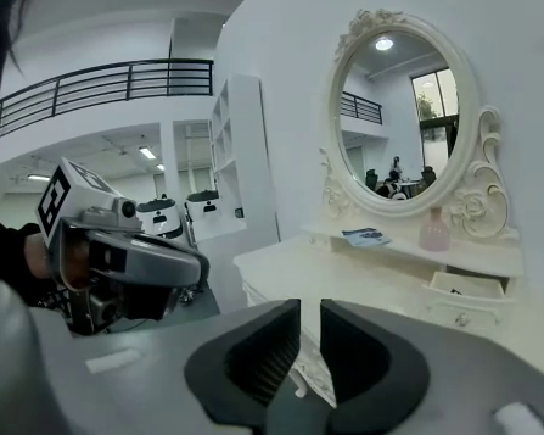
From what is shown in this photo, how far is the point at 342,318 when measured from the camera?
7.7cm

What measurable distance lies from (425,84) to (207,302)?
2209 millimetres

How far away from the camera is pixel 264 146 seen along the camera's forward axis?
4.423 feet

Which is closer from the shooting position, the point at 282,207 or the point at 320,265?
the point at 320,265

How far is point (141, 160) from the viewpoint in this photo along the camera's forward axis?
418.0cm

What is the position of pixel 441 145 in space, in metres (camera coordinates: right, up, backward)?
(0.438, 0.191, -0.336)

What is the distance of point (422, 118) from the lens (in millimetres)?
366

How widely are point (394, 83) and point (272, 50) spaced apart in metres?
1.045

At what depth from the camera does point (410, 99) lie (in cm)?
37.9

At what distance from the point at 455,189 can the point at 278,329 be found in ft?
1.678

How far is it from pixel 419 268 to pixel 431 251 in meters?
0.100

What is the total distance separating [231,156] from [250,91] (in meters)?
0.516

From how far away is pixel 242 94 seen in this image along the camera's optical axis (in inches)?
48.54

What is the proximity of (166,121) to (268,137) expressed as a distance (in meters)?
2.641

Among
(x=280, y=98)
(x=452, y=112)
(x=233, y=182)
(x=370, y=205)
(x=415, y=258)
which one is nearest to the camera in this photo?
(x=452, y=112)

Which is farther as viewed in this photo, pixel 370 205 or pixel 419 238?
pixel 370 205

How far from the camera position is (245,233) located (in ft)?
4.501

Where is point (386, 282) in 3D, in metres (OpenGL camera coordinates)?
(0.293, -0.176, -0.409)

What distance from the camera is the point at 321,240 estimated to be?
2.265 feet

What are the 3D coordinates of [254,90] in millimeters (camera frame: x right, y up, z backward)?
(-166, 967, -1260)

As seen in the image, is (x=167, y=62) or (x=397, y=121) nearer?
(x=397, y=121)

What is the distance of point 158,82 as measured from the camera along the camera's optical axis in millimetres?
2903

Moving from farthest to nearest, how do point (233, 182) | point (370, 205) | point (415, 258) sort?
1. point (233, 182)
2. point (370, 205)
3. point (415, 258)
